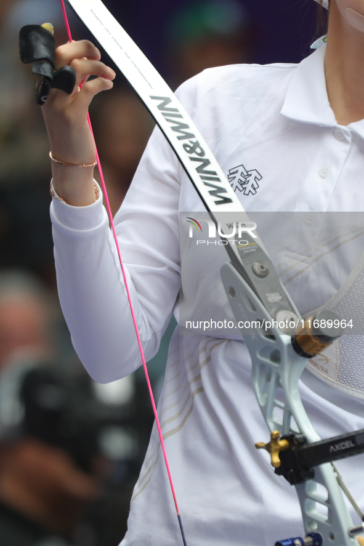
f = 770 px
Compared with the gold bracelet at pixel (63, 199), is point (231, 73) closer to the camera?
nope
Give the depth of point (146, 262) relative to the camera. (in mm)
1152 mm
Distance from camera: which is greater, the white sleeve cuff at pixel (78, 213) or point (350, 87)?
point (350, 87)
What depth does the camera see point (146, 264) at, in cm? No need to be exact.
115 cm
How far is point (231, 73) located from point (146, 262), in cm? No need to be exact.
34 cm
